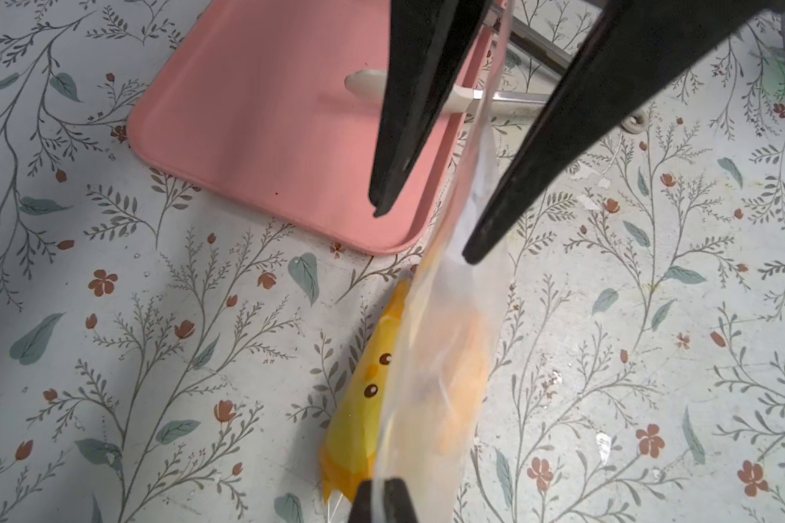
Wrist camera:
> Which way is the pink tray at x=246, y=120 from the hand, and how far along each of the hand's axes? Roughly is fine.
10 cm to the left, 4 cm up and 26 cm forward in the hand's frame.
